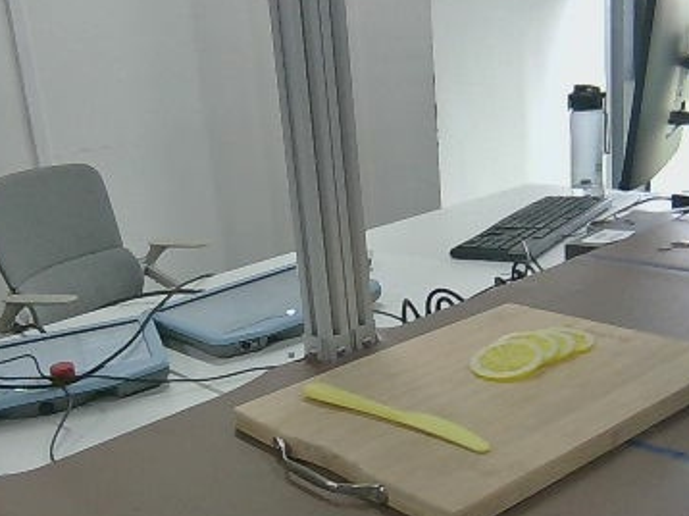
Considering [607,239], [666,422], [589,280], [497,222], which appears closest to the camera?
[666,422]

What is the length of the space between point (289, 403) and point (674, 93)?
970mm

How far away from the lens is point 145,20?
2.761 metres

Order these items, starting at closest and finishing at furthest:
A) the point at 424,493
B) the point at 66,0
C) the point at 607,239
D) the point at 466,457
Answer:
the point at 424,493 < the point at 466,457 < the point at 607,239 < the point at 66,0

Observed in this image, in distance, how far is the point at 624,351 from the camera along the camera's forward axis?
0.735 metres

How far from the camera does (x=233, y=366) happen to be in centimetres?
111.8

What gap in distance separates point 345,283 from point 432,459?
0.251m

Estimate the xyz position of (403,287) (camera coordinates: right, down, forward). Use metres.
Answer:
(0.090, 0.046, 1.382)

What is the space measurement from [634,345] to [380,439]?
255 mm

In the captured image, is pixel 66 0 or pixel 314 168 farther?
pixel 66 0

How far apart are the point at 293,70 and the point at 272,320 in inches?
20.15

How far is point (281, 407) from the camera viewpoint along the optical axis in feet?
2.236

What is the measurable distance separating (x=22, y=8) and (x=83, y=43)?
0.200m

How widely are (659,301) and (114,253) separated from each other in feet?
5.673

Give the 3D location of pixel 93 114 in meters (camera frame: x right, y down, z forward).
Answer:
(-0.747, -0.426, 2.674)

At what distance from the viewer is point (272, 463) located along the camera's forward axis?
0.633m

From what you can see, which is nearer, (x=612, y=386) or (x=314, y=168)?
(x=612, y=386)

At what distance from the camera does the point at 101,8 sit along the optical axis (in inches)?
104.59

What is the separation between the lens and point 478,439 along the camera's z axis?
59.7 centimetres

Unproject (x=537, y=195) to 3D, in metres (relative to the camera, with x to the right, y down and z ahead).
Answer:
(0.413, -0.132, 1.943)

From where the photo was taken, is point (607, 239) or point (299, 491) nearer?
point (299, 491)

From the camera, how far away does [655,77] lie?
1280 mm

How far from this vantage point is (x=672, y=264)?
1025 mm
